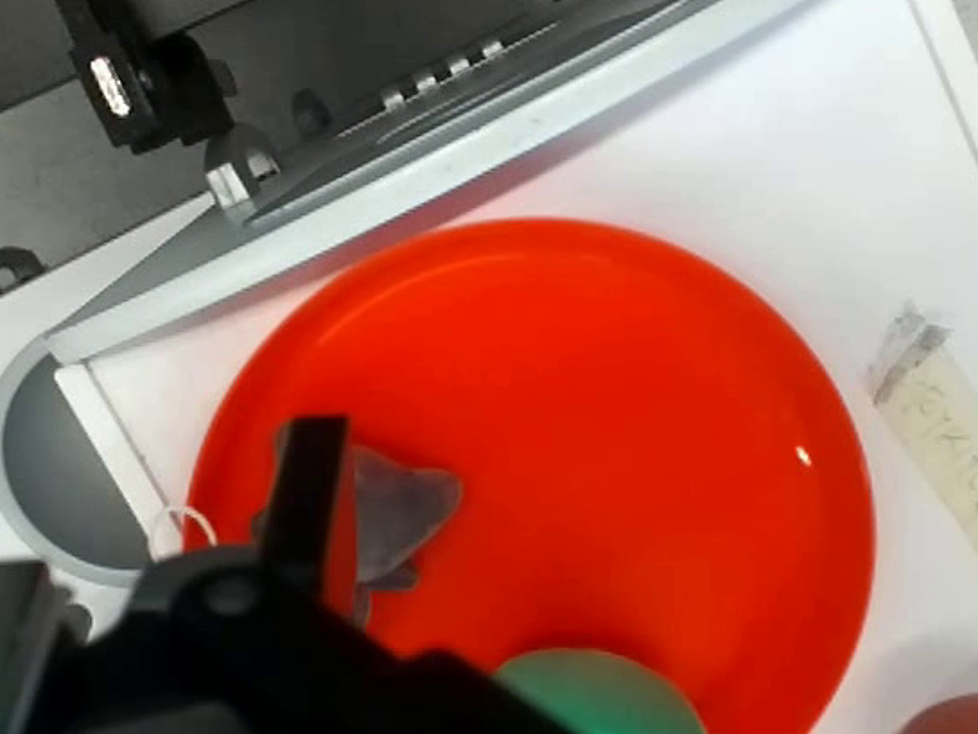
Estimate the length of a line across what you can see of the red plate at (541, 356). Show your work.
Actual span ≈ 17.3 cm
Edges: (245, 369), (872, 539)
Span in pixels = √((872 − 245)² + (539 − 369)²) = 650 px
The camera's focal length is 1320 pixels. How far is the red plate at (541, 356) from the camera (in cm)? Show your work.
Depth = focal length × actual span ÷ span in pixels = 1320 × 17.3 ÷ 650 = 35.1 cm
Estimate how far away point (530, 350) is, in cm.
35.2
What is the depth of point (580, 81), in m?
0.29
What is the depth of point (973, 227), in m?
0.35
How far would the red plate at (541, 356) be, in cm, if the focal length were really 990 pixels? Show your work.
Depth = focal length × actual span ÷ span in pixels = 990 × 17.3 ÷ 650 = 26.3 cm
